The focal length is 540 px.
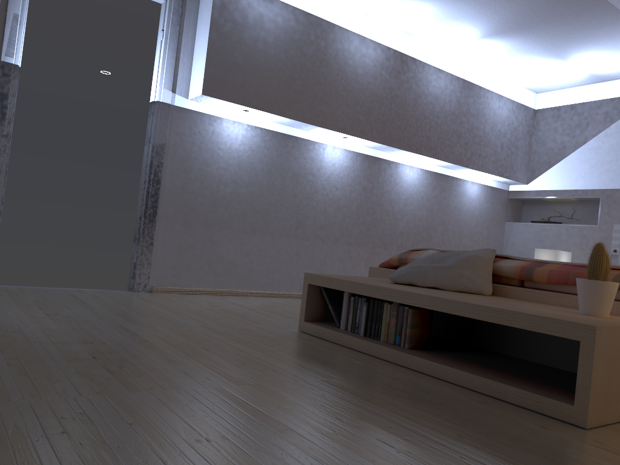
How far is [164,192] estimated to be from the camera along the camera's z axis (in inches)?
147

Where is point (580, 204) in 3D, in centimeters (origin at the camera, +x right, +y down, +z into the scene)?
(287, -29, 569)

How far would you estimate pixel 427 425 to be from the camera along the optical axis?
4.76ft

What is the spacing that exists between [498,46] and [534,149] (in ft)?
5.08

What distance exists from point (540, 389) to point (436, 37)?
12.1 feet

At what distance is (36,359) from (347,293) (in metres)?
1.40

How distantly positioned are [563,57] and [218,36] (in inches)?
124

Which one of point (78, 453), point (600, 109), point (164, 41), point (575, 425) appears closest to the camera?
point (78, 453)

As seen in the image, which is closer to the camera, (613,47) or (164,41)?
(164,41)

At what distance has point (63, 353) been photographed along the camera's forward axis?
1.78m

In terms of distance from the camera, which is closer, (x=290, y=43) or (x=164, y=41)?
(x=164, y=41)

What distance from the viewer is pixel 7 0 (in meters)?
3.12

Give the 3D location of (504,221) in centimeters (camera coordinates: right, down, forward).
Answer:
(219, -12, 604)

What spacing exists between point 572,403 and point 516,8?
3.33 meters

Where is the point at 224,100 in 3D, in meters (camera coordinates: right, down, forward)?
(-0.59, -0.91, 3.71)

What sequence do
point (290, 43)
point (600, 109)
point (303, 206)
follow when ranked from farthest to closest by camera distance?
point (600, 109) > point (303, 206) > point (290, 43)

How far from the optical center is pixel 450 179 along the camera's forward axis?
5.47 m

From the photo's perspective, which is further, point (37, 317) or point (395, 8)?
point (395, 8)

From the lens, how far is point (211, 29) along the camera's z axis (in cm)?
363

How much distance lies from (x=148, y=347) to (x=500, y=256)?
1.86 metres

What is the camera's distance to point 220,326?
2.65 metres

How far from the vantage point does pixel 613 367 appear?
5.43 ft

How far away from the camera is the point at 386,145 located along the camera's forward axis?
4624 millimetres
